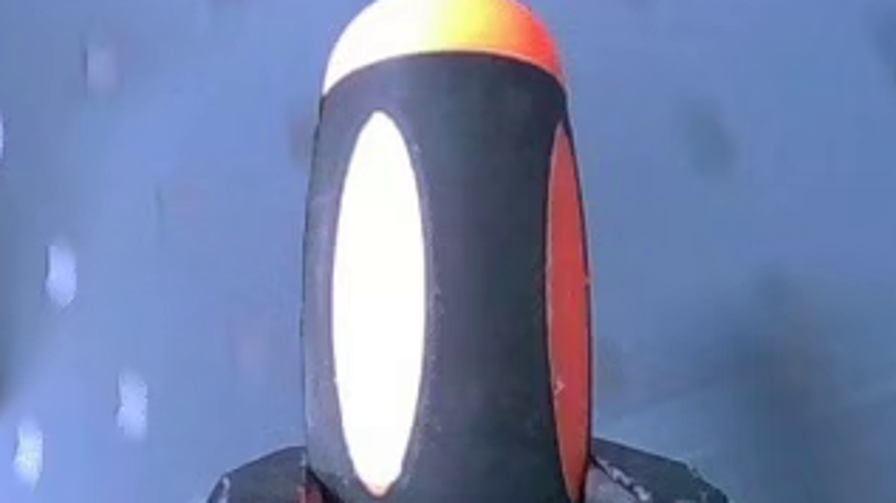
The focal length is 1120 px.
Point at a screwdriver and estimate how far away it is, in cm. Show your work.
Location: (448, 255)
Opposite edges: (323, 502), (580, 502)
Size in pixels = 580 − 323 = 257 px
Real size ≈ 2.0 cm
Depth = focal length × real size ÷ size in pixels = 1120 × 2.0 ÷ 257 = 8.7 cm
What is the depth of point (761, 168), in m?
0.13
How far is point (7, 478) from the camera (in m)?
0.18
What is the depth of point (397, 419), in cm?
8.7
